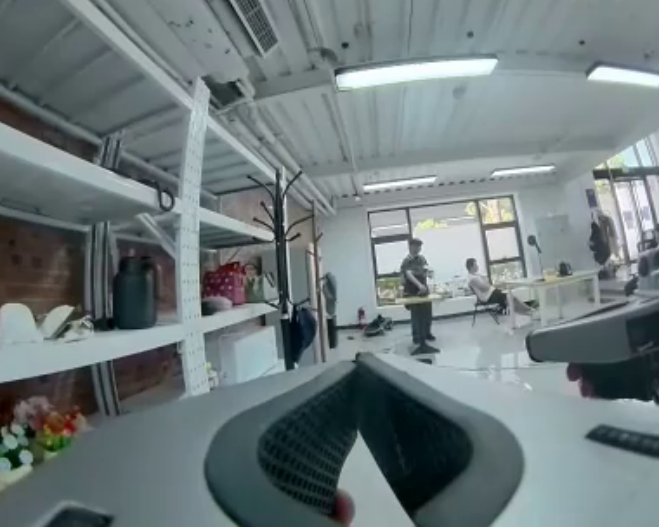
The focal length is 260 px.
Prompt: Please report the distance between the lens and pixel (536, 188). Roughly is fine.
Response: That's 176 in.

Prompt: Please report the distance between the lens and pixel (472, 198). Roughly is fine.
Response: That's 186 in.

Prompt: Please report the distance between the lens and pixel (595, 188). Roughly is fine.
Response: That's 159 in.

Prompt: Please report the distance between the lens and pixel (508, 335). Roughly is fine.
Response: That's 128 in.

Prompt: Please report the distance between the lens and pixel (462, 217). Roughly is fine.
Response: That's 190 in.

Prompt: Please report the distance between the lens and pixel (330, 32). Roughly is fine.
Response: That's 57 in.

